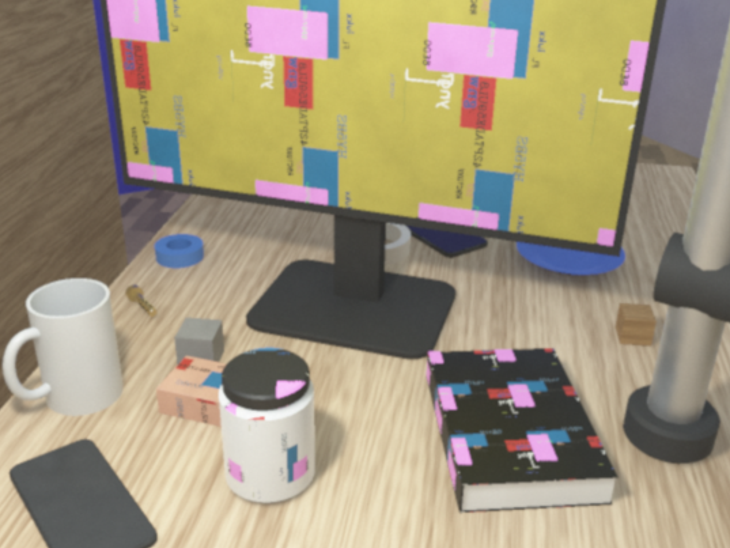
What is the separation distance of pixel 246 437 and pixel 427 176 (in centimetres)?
35.1

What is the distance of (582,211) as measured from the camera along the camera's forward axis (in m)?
0.838

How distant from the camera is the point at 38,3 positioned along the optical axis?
4.249 feet

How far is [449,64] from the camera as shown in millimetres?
809

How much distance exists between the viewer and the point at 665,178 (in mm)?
1366

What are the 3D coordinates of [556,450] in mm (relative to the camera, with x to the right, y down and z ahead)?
(167, 154, 716)

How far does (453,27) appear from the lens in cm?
79.2

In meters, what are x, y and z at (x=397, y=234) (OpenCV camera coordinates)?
(0.045, -0.054, 1.128)

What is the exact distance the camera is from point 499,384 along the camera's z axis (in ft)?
2.627

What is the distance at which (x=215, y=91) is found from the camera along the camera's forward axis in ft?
2.950

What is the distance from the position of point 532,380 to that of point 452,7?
368 mm

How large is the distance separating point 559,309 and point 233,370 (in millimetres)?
463

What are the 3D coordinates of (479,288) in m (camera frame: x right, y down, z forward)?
(0.143, 0.019, 1.028)

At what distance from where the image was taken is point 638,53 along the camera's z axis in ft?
2.469

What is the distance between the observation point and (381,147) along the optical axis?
0.871 meters
